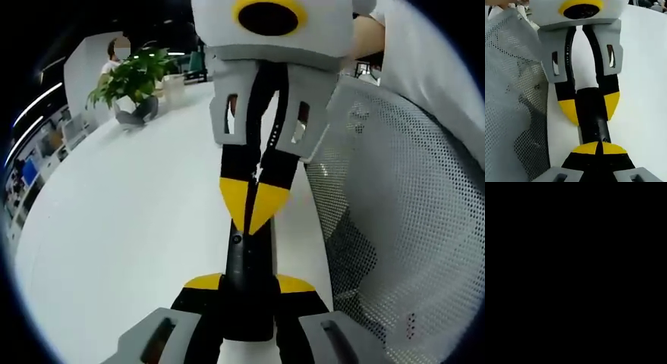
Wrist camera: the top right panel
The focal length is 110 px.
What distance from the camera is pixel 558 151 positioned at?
0.465 feet

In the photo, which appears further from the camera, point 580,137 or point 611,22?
point 580,137

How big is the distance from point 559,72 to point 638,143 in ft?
0.489

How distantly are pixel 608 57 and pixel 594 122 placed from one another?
0.289ft

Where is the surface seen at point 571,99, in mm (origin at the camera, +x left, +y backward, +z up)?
(5, -130, -10)

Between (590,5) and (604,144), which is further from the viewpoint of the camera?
(604,144)

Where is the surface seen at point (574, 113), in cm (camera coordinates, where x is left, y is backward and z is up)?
(0.2, -13.9, -3.0)

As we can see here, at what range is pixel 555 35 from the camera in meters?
0.104

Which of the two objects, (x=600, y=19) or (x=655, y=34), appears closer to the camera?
(x=600, y=19)

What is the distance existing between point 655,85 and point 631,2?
214.9cm

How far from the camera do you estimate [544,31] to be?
0.099 m

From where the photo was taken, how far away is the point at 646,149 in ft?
0.391

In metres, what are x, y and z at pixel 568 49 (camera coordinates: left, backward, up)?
(0.010, -0.117, 0.047)

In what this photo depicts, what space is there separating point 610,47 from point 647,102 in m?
0.120

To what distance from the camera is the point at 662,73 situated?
0.180 m

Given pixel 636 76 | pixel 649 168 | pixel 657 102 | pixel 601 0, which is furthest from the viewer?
pixel 636 76

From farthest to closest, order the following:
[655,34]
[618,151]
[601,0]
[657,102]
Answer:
[655,34]
[657,102]
[618,151]
[601,0]

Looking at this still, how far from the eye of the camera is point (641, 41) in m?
0.241

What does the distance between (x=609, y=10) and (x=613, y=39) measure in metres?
0.049

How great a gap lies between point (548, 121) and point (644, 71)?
21.1 centimetres

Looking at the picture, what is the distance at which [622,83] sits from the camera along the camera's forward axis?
0.596 ft

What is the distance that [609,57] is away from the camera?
0.114m

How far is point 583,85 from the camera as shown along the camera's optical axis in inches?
7.49
